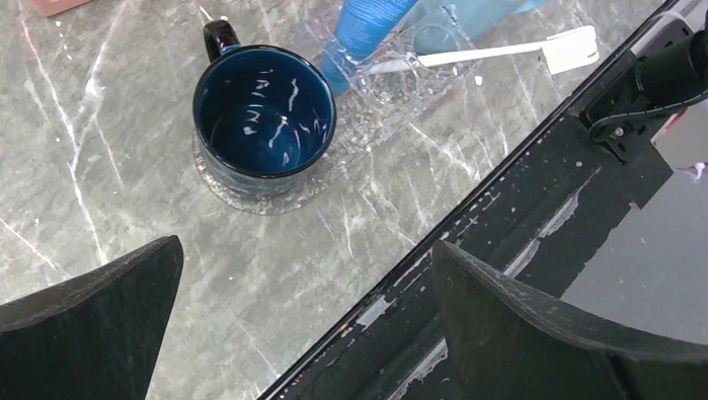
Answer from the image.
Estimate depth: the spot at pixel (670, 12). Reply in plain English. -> It's about 53.1 cm away.
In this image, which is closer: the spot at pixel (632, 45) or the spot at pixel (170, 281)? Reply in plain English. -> It looks like the spot at pixel (170, 281) is nearer.
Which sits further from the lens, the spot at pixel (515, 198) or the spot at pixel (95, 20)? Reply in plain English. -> Looks like the spot at pixel (515, 198).
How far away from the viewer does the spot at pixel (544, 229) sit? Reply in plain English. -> Roughly 41.8 cm.
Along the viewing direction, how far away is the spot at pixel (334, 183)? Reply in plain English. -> Its depth is about 36.8 cm.
